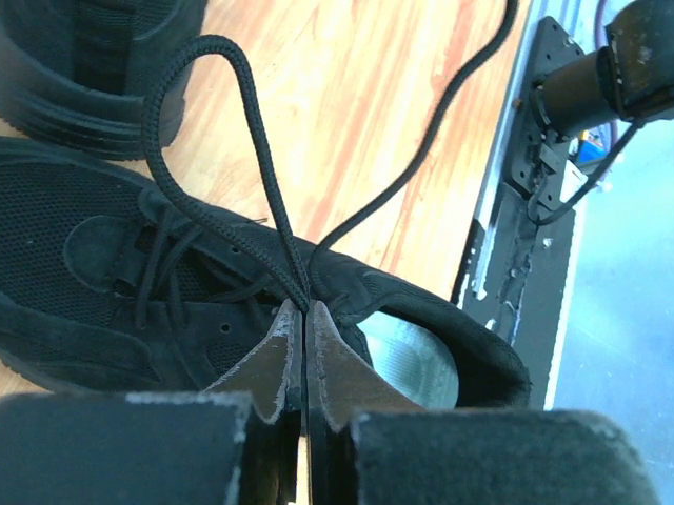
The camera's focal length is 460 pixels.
Taking depth into account, what's the distance between the point at (x=526, y=348) and the point at (x=149, y=78)? No need to be exact. Reply in plain English.
Answer: About 346mm.
Is the point at (x=407, y=473) nearer to the camera than the point at (x=201, y=263), or the other way round? Reply in plain English.
Answer: The point at (x=407, y=473) sits closer.
please estimate depth for the point at (x=149, y=78)
No need to be exact. Reply in plain English.
Answer: The point at (x=149, y=78) sits about 179mm away.
Estimate the true distance between the point at (x=407, y=473) and the point at (x=67, y=29). No need to be exact. Reply in plain English.
Answer: It's about 183mm.
